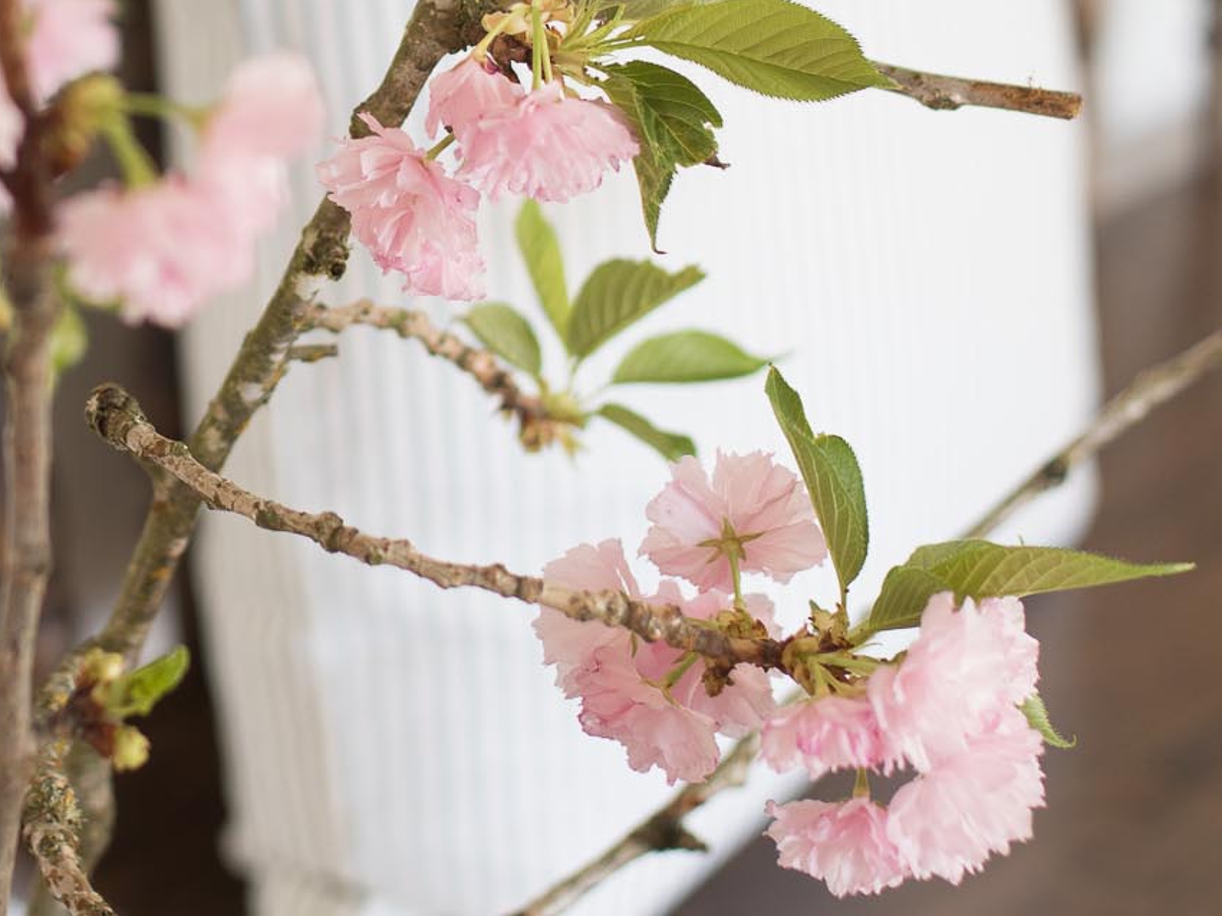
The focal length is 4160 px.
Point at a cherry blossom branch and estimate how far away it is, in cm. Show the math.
Location: (407, 556)
Opposite edges: (86, 412), (774, 659)
Apparent size = √((774 - 86)² + (659 - 412)²) = 731 px
Actual size ≈ 14.5 cm
Distance = focal length · actual size / apparent size = 4160 · 14.5 / 731 = 82.5 cm
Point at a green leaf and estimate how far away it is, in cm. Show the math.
Location: (997, 575)
Opposite edges: (882, 586), (1189, 566)
Apparent size = √((1189 - 882)² + (586 - 566)²) = 308 px
Actual size ≈ 6.2 cm
Distance = focal length · actual size / apparent size = 4160 · 6.2 / 308 = 83.7 cm
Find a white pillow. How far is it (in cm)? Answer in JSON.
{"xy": [791, 231], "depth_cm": 145.6}
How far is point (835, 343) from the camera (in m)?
1.479
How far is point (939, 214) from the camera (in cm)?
155.7
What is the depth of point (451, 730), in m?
1.496
